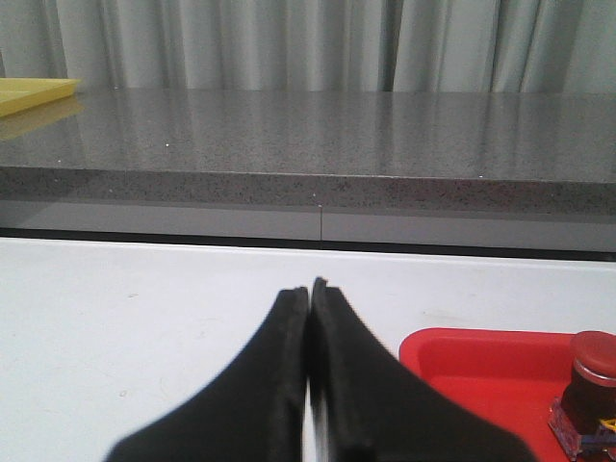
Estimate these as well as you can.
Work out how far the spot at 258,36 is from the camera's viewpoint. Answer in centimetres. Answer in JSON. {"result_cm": 101.6}
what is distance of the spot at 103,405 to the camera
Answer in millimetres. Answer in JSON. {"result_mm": 352}
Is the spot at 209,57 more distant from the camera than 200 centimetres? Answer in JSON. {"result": false}
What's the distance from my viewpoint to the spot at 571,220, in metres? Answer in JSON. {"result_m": 0.532}
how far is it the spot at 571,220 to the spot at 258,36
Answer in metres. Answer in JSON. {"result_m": 0.737}
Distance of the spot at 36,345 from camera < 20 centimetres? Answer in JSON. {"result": false}
